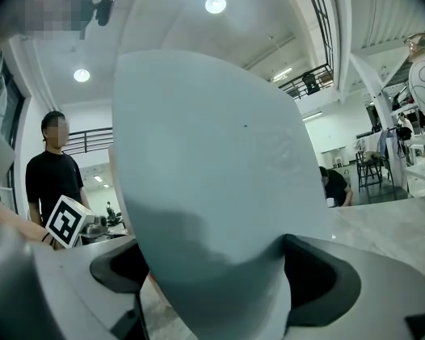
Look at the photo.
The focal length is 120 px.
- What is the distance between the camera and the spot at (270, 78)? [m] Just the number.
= 6.02
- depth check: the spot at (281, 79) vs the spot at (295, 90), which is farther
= spot at (281, 79)
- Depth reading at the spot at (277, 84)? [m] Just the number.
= 6.17
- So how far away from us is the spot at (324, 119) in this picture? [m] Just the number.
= 3.66
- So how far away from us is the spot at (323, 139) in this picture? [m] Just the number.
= 3.83
